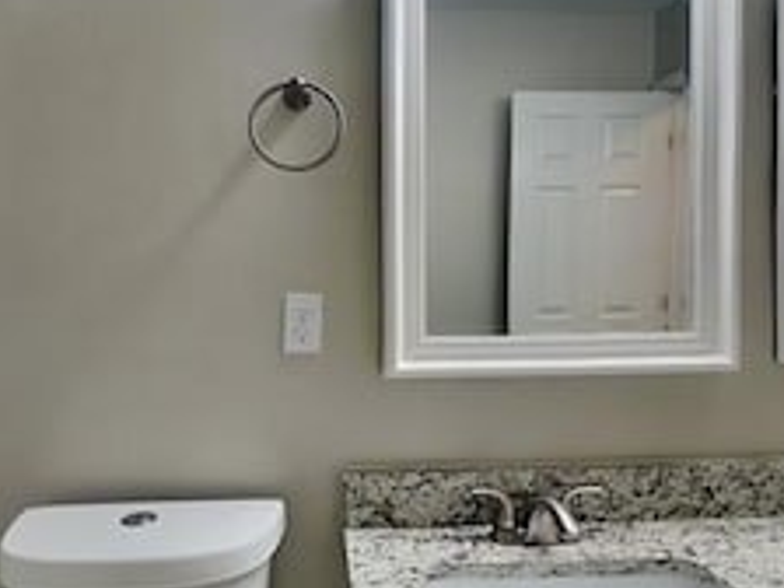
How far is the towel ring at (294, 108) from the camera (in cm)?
137.0
